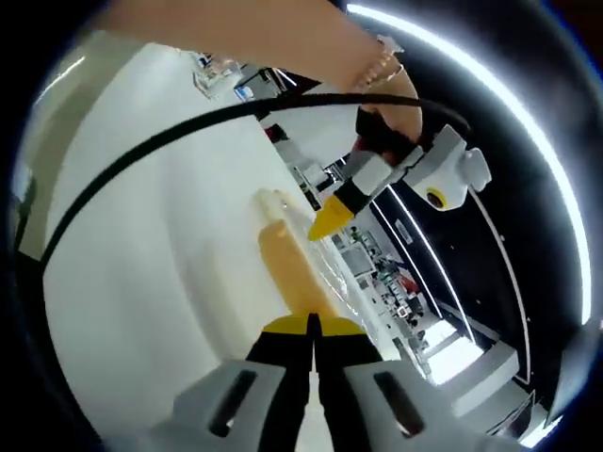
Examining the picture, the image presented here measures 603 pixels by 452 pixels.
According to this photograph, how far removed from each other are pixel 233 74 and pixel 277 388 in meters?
0.709

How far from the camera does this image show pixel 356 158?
0.180 metres

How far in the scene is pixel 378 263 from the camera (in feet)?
17.432

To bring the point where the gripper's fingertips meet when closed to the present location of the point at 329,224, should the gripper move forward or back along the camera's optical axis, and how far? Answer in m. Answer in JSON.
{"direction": "forward", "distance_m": 0.063}

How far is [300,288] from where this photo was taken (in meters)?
0.132

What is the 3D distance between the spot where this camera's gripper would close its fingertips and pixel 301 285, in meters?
0.026

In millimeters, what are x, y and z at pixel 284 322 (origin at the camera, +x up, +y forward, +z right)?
(-48, 93, -15)

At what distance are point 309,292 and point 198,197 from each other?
0.164 meters

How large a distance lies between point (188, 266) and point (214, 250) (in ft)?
0.145

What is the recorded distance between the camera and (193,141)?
24.8cm

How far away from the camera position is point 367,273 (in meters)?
2.282

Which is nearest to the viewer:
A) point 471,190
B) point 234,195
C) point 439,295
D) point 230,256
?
point 230,256

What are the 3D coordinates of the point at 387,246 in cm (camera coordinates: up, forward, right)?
(-50.9, 528.0, 207.4)

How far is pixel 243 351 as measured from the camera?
12.9 centimetres

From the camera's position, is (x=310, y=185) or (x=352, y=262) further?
(x=310, y=185)

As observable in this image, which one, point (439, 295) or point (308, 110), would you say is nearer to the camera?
point (308, 110)

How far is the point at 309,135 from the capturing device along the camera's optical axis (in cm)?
283.0

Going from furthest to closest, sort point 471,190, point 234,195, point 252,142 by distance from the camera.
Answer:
point 471,190 → point 252,142 → point 234,195

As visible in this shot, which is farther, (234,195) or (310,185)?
(310,185)

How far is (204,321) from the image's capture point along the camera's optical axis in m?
0.116

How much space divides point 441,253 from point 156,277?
192.61 inches

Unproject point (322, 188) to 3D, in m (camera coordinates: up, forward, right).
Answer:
(0.596, 2.983, 0.142)

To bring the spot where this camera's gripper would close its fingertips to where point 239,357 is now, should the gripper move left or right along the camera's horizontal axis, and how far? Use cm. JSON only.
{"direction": "left", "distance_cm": 6.8}

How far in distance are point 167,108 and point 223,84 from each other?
366 mm

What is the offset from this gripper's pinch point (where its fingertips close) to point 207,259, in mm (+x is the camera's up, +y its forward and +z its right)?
(27, 33, -107)

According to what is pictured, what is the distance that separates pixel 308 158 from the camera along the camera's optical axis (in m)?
3.176

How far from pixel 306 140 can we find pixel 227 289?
2999 mm
